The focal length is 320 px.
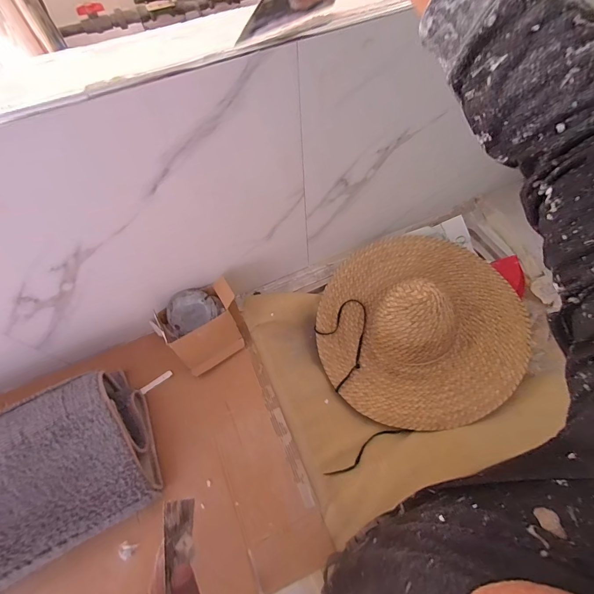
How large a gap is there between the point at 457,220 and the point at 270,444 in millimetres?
730

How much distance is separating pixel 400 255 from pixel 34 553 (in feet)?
2.978

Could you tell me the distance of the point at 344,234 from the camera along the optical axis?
0.982 m

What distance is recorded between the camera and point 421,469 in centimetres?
61.0

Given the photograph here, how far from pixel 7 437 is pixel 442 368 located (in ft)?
2.733

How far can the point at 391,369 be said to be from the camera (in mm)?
729

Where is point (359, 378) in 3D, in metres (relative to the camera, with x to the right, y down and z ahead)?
(0.143, 0.187, 0.730)

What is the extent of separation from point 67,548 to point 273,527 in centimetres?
34.4

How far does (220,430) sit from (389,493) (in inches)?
13.42

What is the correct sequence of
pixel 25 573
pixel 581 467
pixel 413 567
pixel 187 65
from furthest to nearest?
pixel 25 573, pixel 187 65, pixel 413 567, pixel 581 467

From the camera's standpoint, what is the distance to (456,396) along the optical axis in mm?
630

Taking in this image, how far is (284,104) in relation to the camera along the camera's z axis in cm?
47.2

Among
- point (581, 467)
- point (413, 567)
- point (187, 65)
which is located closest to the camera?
point (581, 467)

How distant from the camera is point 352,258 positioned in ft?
2.670

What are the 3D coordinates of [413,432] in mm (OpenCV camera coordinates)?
(242, 282, 659)

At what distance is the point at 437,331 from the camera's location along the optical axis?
2.087 feet

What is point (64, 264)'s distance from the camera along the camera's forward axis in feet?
1.733

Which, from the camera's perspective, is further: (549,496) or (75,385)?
(75,385)

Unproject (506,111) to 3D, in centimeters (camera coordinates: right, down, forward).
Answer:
(16.1, -14.3, 24.5)

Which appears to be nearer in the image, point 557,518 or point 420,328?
point 557,518

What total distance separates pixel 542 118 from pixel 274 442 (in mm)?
612

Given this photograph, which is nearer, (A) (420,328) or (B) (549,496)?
(B) (549,496)

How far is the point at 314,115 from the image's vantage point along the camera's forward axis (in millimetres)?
508
